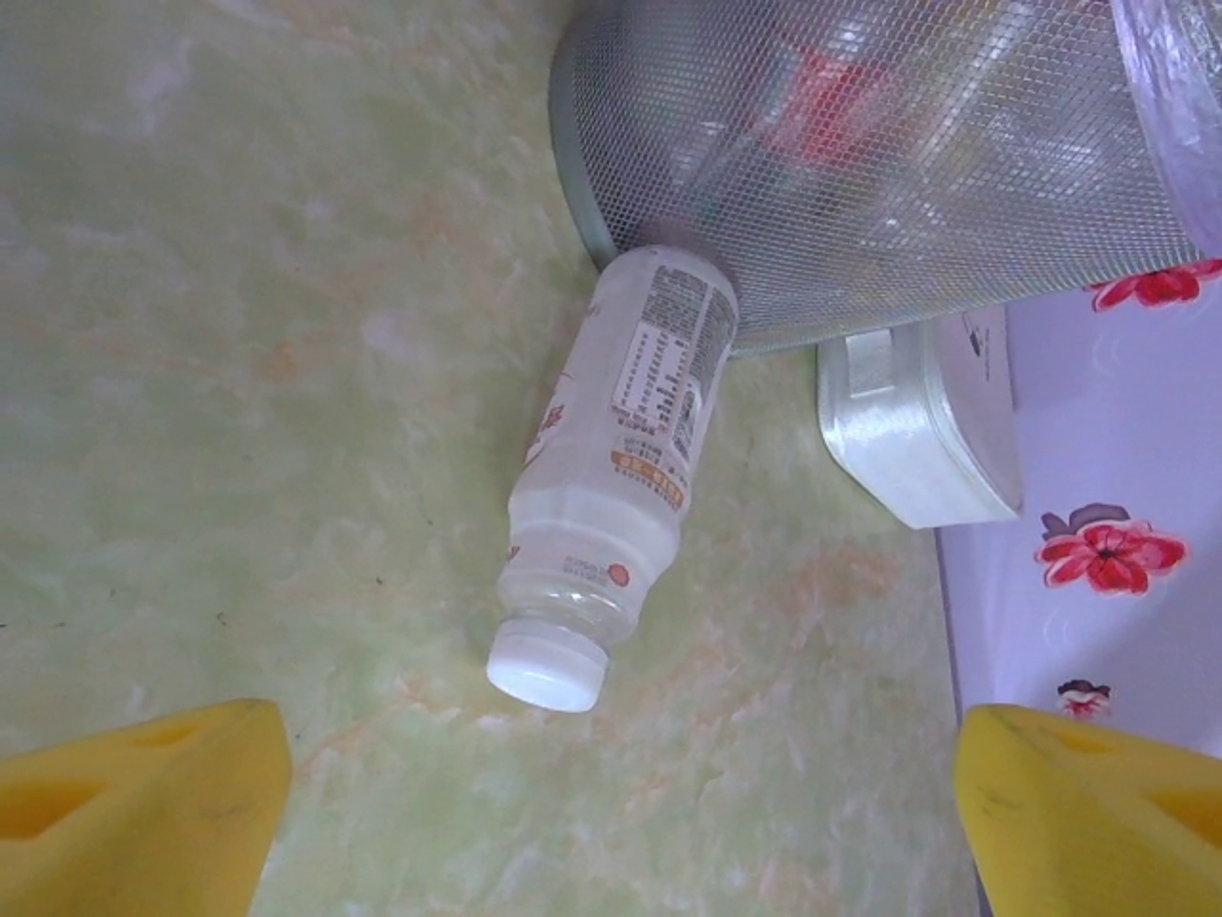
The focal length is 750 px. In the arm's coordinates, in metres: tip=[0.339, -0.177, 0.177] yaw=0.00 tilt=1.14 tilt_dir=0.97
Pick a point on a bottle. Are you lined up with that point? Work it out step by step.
Bottle: pixel (600, 501)
Where the gripper would land if lowered vertically: (137, 700)
Gap right in the picture: about 0.114 m
Gap up in the picture: about 0.070 m
Picture right, in the arm's axes = (cos(yaw), sin(yaw)) = (cos(0.00), sin(0.00)) = (1.000, 0.000)
Picture up, in the arm's axes = (-sin(yaw), cos(yaw)) = (0.000, 1.000)
Move = gap right * picture right + gap up * picture up = 0.114 * (1.000, 0.000) + 0.070 * (0.000, 1.000) = (0.114, 0.070) m
Target = tip + move = (0.339, -0.177) + (0.114, 0.070) = (0.453, -0.107) m
Length of the move = sqrt(0.114^2 + 0.070^2) = 0.134 m
Lined up (within 0.02 m)? 0.134 >= 0.02, so no
